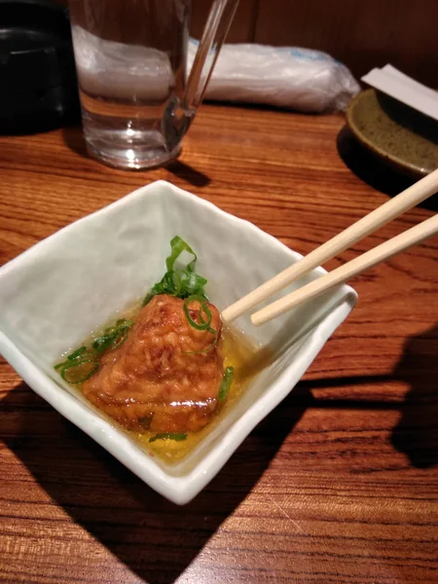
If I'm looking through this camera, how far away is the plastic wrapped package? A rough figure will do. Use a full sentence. The plastic wrapped package has a depth from the camera of 543mm.
